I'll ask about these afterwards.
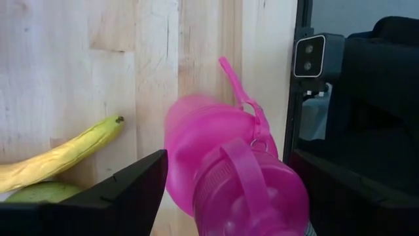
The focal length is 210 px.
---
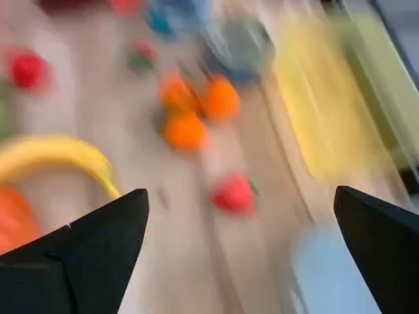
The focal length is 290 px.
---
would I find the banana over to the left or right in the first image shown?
Left.
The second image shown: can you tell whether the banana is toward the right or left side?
Left.
